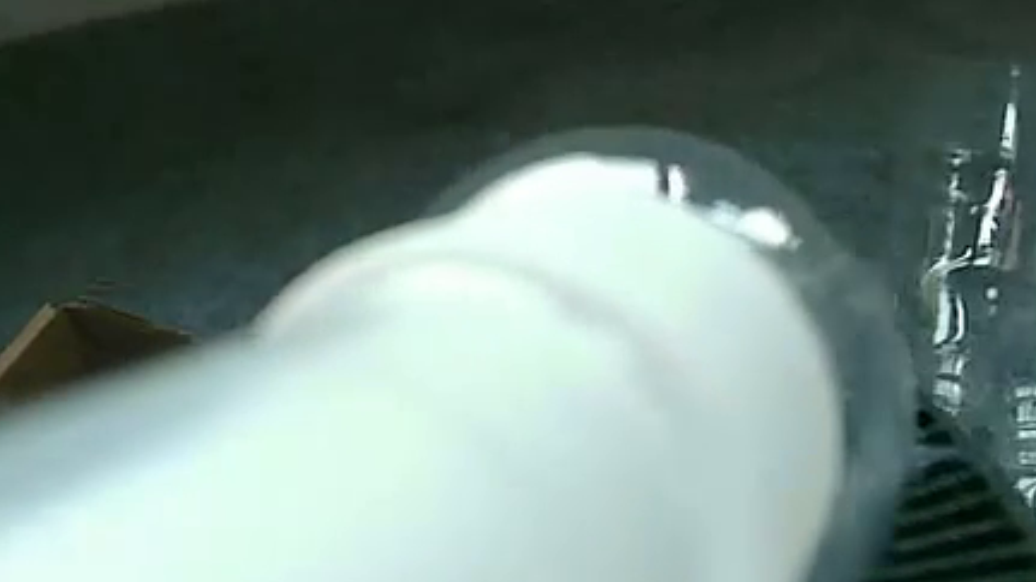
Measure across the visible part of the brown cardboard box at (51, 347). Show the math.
True size ≈ 2.2 cm
Edges: (38, 314), (66, 385)
Size in pixels = √((66 − 38)² + (385 − 314)²) = 76 px
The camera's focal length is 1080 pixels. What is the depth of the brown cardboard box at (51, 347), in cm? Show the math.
Depth = focal length × true size ÷ size in pixels = 1080 × 2.2 ÷ 76 = 31.3 cm
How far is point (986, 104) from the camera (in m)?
0.350
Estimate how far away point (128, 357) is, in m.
0.313
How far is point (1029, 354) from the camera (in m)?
0.292
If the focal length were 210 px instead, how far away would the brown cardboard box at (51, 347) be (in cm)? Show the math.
Depth = focal length × true size ÷ size in pixels = 210 × 2.2 ÷ 76 = 6.1 cm
